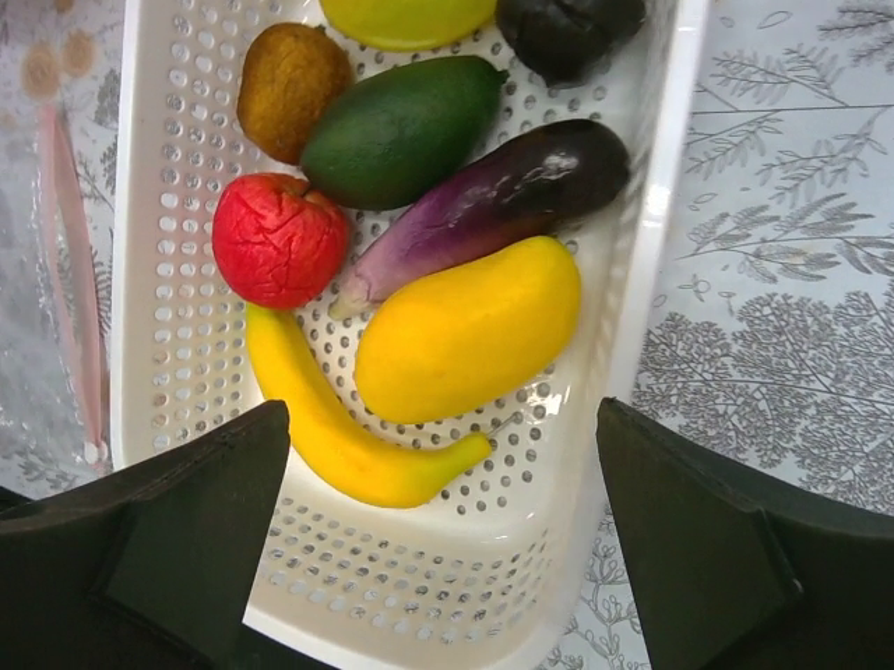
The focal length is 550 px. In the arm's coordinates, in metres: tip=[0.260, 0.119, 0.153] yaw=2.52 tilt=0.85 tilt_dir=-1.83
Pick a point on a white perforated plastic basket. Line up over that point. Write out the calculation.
White perforated plastic basket: at (657, 251)
Going straight down, the gripper lands at: (526, 366)
Offset right in the image ≈ 0.052 m
Offset up in the image ≈ 0.044 m
Image right, in the arm's axes = (cos(yaw), sin(yaw)) = (cos(2.52), sin(2.52)) = (-0.813, 0.582)
Image up, in the arm's axes = (-sin(yaw), cos(yaw)) = (-0.582, -0.813)
Move = offset right · image right + offset up · image up = 0.052 · (-0.813, 0.582) + 0.044 · (-0.582, -0.813) = (-0.068, -0.006) m
Goal = tip + move = (0.260, 0.119) + (-0.068, -0.006) = (0.192, 0.113) m
Distance to move = √((-0.068)² + (-0.006)²) = 0.068 m
Already lined up (within 0.02 m)? 0.068 ≥ 0.02, so no
